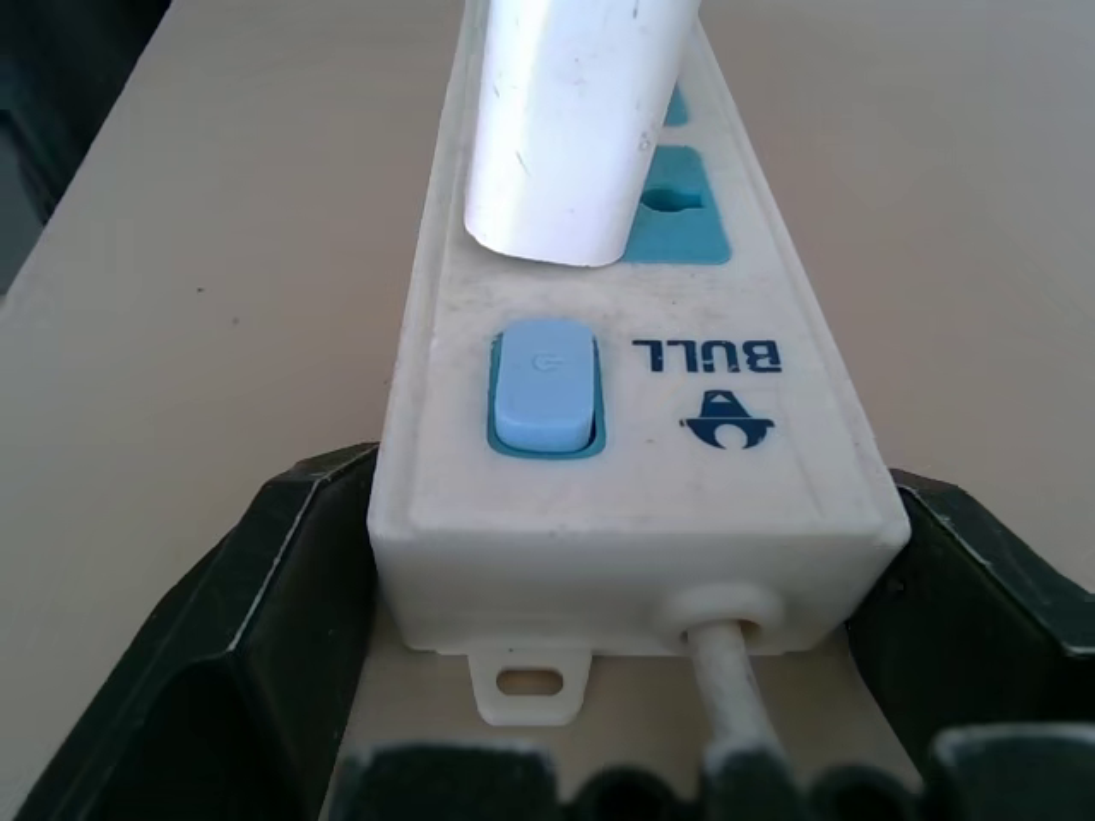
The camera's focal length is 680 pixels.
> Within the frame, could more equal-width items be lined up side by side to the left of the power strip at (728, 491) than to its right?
Yes.
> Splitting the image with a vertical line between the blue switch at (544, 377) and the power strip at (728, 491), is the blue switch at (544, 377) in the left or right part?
Left.
